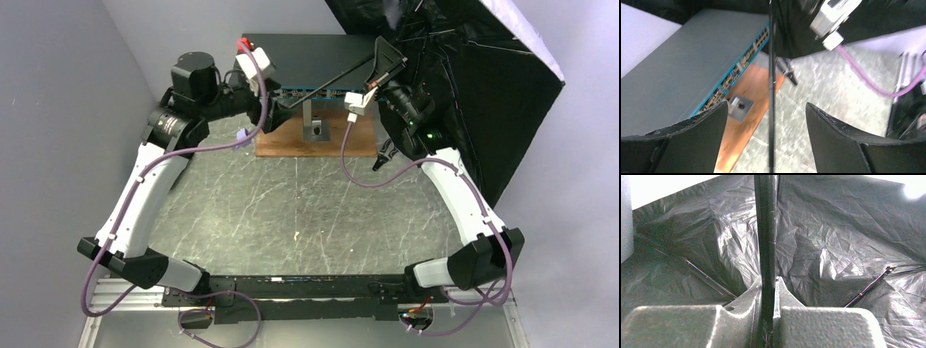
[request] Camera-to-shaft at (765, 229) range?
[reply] 83 mm.
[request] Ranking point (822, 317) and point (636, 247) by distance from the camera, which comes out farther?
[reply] Point (636, 247).
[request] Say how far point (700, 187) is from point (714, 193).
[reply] 37 mm.
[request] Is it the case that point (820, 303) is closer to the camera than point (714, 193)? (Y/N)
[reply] Y.
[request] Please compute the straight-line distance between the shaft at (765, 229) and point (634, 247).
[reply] 426 mm.
